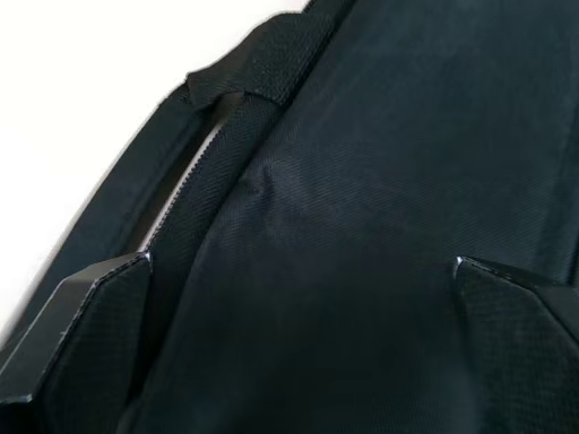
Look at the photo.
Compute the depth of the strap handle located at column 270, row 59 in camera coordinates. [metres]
About 0.117 metres
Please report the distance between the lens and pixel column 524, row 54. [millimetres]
About 136 millimetres
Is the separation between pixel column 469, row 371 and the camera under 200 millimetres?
Yes
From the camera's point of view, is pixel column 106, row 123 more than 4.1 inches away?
Yes
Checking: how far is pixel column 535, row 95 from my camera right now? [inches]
About 5.2 inches
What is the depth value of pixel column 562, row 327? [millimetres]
About 69 millimetres
